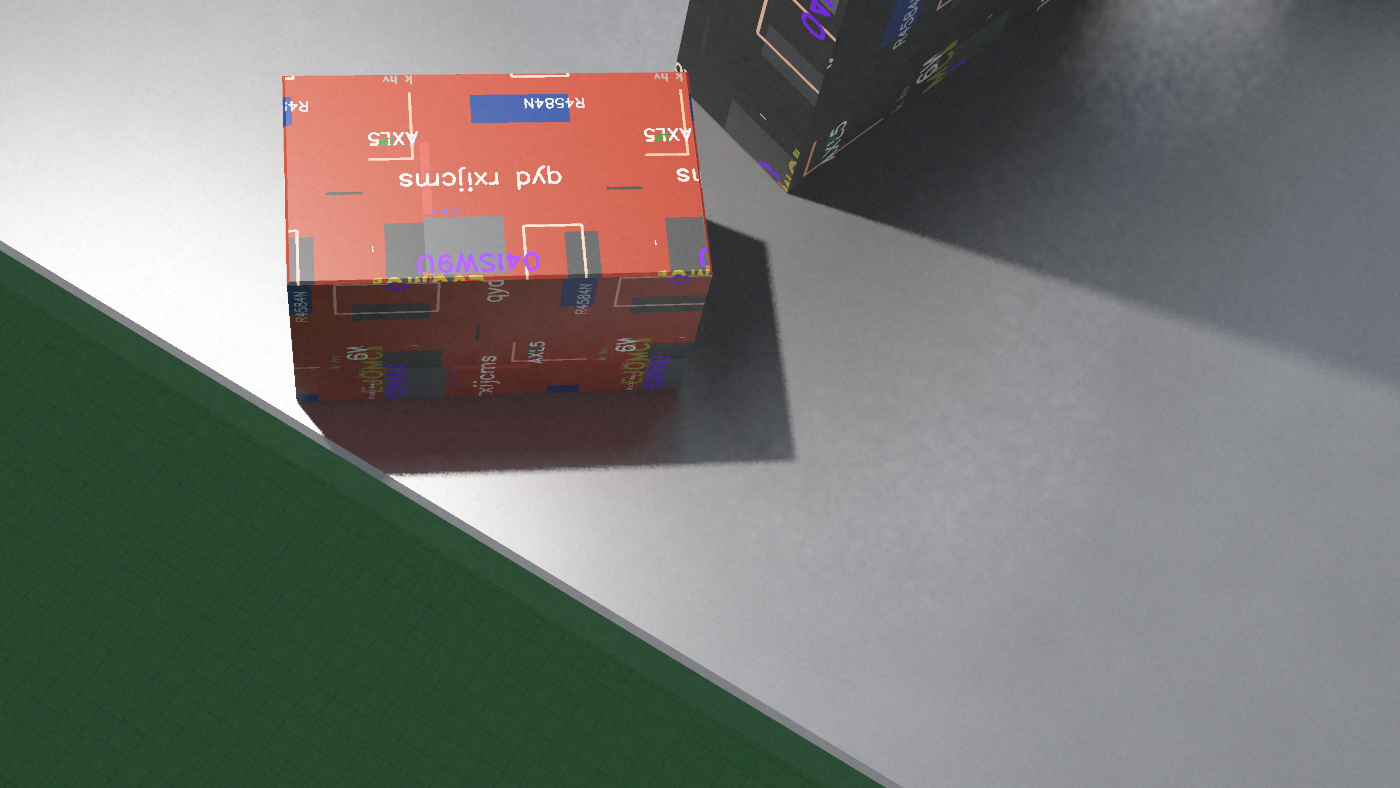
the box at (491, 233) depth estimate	58cm
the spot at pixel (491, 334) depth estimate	60cm
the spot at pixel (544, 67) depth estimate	69cm
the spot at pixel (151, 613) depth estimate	152cm
